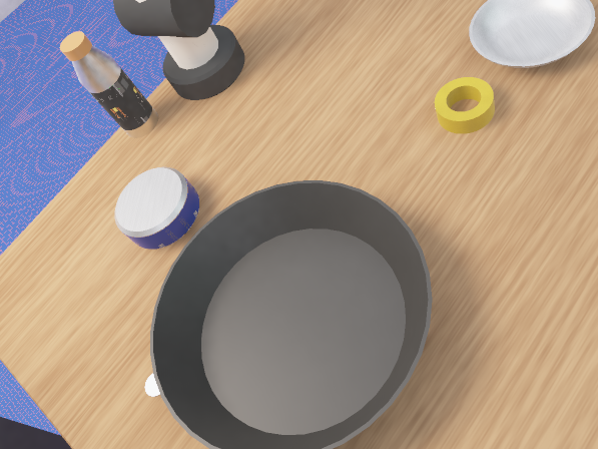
depth of the pan located at [290, 321]
19.8 in

From this vantage point, how far off is the bowl located at [532, 24]?
22.8 in

how far apart point [550, 59] and the can located at [157, 207]
15.7 in

Identify whichever of the can located at [157, 207] and point [380, 396] lies farther from the camera.
the can located at [157, 207]

What's nearer the camera in this picture, point [550, 59] or point [113, 64]?
point [550, 59]

